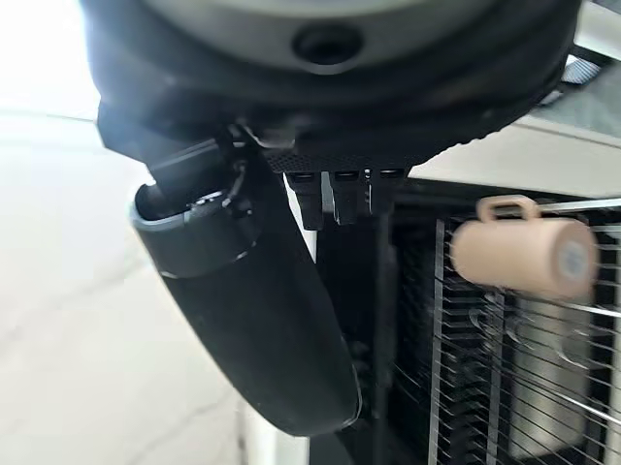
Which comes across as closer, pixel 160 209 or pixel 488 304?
pixel 160 209

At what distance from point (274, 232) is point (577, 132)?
668 millimetres

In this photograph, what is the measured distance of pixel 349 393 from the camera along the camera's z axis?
83mm

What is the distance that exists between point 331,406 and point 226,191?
6.3cm

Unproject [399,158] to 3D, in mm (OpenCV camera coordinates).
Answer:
(22, -21, 74)

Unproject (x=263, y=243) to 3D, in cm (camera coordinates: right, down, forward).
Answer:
(-1.0, 0.0, 6.1)

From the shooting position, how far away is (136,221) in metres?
0.057

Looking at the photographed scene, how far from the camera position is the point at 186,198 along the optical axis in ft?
0.197

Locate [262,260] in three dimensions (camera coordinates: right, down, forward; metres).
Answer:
(-0.010, 0.004, 0.062)

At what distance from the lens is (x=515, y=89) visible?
0.167 ft

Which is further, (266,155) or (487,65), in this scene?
(266,155)

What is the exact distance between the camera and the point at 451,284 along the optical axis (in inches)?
17.96

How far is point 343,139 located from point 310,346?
50 mm

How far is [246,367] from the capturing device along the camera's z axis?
0.236 ft

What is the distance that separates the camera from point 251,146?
0.062 metres

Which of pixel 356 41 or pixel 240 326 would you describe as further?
pixel 240 326

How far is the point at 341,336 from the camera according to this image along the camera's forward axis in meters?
0.084

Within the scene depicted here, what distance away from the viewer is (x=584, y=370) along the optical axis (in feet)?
1.761

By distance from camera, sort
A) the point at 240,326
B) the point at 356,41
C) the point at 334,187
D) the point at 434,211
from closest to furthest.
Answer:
1. the point at 356,41
2. the point at 240,326
3. the point at 334,187
4. the point at 434,211

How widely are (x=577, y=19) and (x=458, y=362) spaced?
51.6cm

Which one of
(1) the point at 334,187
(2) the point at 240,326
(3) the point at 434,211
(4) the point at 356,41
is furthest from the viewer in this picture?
(3) the point at 434,211

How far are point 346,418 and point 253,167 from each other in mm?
72
